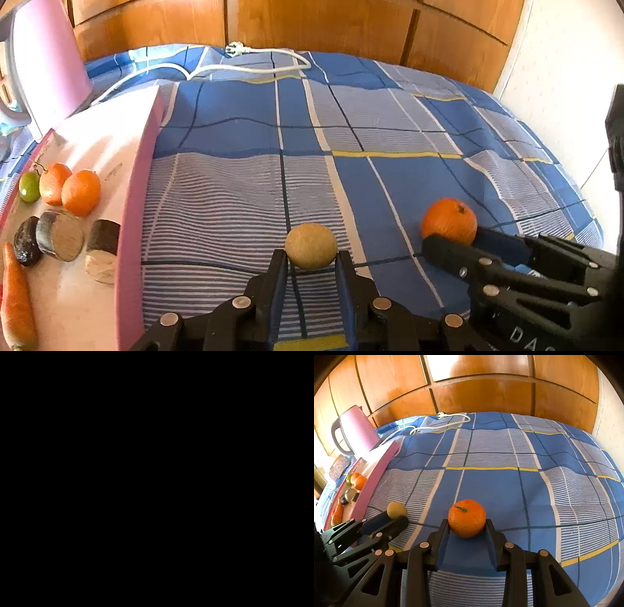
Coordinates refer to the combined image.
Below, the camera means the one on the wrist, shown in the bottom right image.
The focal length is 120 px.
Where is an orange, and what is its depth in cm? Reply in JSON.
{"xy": [467, 517], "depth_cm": 10.3}
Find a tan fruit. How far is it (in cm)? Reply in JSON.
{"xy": [396, 509], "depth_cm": 13.1}
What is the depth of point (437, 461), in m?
0.226
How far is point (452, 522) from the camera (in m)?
0.107
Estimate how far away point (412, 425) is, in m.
0.401
